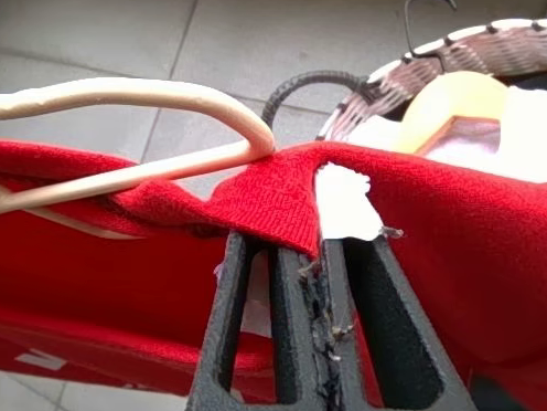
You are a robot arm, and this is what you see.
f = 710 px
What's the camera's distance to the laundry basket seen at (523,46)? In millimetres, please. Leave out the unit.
644
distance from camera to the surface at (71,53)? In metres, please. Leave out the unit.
1.446
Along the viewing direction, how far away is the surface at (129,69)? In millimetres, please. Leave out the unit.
1346
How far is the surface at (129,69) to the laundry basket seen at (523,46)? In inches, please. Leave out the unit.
34.1
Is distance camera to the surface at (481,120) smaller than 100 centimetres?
yep
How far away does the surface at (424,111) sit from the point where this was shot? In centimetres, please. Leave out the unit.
65.5
